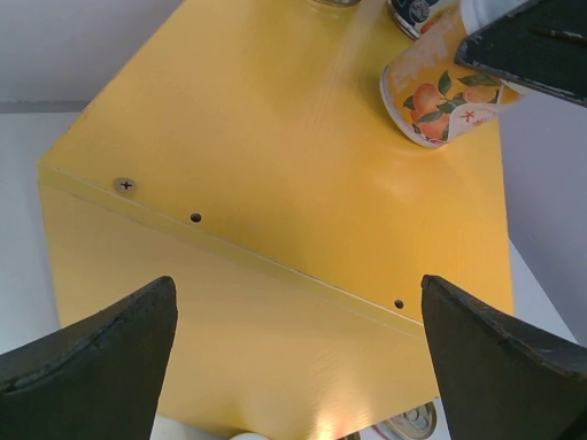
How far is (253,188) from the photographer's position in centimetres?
21.7

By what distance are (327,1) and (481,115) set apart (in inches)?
6.47

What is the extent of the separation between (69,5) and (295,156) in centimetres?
46.8

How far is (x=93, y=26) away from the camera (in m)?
0.581

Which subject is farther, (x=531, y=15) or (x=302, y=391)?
(x=302, y=391)

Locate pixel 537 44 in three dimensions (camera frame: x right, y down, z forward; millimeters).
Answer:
(110, -79, 199)

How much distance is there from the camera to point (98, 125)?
0.206 m

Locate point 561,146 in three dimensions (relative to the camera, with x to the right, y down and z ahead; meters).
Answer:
(0.472, -0.130, 0.775)

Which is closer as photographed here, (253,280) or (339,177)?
(253,280)

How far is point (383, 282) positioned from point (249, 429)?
0.276 metres

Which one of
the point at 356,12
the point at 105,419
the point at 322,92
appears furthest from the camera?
the point at 356,12

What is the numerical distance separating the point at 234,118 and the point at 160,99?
3.9cm

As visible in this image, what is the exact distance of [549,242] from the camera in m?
0.814

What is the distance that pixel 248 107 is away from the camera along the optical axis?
0.815 feet

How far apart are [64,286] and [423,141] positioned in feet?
0.771

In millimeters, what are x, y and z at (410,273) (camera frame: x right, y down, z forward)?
(59, 27, 223)

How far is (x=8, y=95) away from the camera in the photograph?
61.7 centimetres

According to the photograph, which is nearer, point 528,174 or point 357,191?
point 357,191

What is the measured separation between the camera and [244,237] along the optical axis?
20.0 cm

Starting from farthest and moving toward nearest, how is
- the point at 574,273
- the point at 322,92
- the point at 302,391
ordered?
1. the point at 574,273
2. the point at 302,391
3. the point at 322,92

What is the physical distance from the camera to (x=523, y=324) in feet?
0.325

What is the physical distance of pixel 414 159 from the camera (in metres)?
0.275

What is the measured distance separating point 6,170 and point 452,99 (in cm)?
53.7
